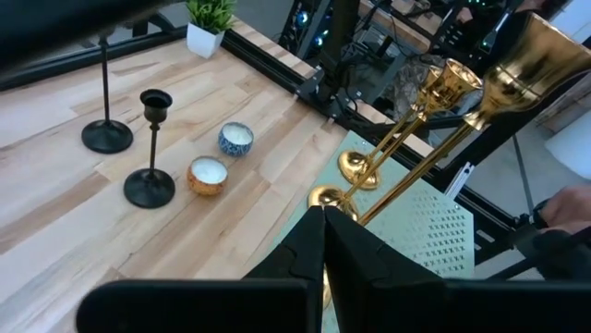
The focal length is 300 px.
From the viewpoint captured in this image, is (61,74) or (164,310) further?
(61,74)

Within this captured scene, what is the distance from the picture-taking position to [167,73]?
656 millimetres

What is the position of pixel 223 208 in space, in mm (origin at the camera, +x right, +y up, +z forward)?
(-122, -64, 488)

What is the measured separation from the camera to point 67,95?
50.5cm

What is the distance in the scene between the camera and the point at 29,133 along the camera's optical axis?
0.432 m

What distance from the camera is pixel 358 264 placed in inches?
2.55

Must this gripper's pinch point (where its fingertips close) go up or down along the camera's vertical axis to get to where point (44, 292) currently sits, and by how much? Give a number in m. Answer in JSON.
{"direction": "down", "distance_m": 0.116}

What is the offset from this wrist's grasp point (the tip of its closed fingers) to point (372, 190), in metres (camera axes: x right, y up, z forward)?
(0.098, -0.011, 0.322)

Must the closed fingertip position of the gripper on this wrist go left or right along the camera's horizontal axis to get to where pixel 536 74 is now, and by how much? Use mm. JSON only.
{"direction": "right", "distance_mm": 83}

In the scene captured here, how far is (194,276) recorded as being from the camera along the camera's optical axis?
1.315ft

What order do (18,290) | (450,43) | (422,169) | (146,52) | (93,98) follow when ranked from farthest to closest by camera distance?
(450,43) → (146,52) → (93,98) → (18,290) → (422,169)

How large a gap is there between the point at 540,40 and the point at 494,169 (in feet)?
12.566

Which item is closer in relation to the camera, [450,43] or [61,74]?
[61,74]

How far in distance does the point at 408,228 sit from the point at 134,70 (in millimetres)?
605

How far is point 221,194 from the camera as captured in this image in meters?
0.505

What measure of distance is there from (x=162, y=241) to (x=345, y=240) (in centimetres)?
39.9

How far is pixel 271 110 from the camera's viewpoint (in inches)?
28.61

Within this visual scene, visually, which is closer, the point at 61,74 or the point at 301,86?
the point at 61,74

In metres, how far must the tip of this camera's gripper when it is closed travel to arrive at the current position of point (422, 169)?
0.084

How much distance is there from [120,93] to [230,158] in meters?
0.239

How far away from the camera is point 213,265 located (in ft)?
1.382

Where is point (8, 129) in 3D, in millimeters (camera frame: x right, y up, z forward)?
(-413, 57, 423)

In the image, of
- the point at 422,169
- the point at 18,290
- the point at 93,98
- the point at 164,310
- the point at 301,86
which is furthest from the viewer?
the point at 301,86

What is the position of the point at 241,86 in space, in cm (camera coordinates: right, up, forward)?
(-14.0, 20.6, 74.4)

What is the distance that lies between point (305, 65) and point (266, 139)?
0.411 m

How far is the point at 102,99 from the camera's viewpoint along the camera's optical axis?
53.0 centimetres

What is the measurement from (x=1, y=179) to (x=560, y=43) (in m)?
0.547
